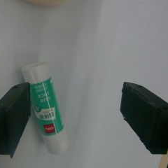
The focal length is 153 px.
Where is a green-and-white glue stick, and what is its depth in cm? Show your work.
Pixel: (46, 106)
Edge pixels: (34, 111), (57, 105)
Size in pixels = sqrt((57 - 34)^2 + (111 - 105)^2) = 24 px
True size: about 2.2 cm
Depth = focal length * true size / size in pixels = 153 * 2.2 / 24 = 14.0 cm
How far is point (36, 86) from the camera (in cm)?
13.4
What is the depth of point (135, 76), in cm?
22.5
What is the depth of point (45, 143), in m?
0.157
